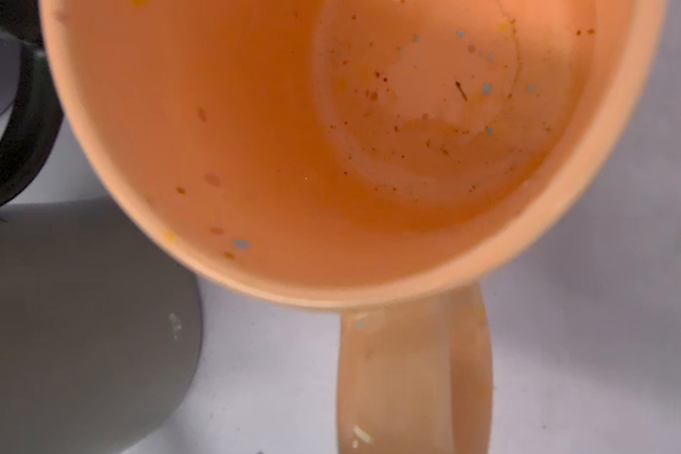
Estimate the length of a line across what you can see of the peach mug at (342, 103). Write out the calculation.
True span ≈ 8.0 cm
Opposite edges: (64, 103), (635, 103)
Span in pixels = 635 - 64 = 571 px
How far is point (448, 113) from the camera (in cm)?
15.3
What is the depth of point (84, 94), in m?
0.085
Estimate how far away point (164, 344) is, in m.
0.171
